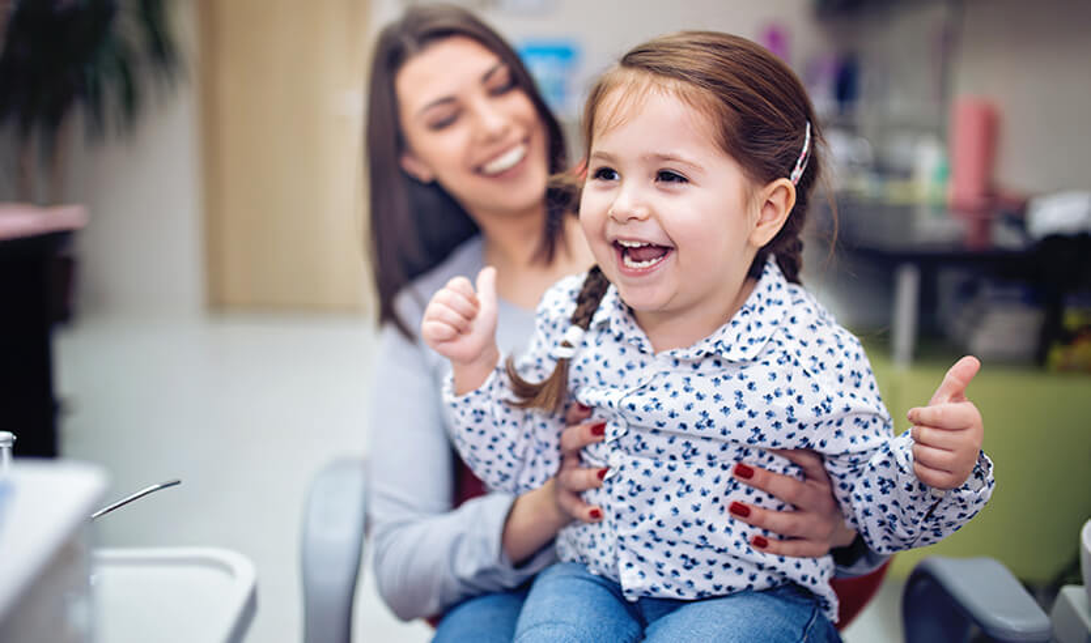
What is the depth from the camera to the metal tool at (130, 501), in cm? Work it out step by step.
Opposite edges: (90, 516), (179, 479)
True span across the view ≈ 6.6 cm
Apparent span = √((179 - 90)² + (516 - 479)²) = 96 px
Focal length ≈ 910 px
Depth = focal length × true span / apparent span = 910 × 6.6 / 96 = 62.6 cm
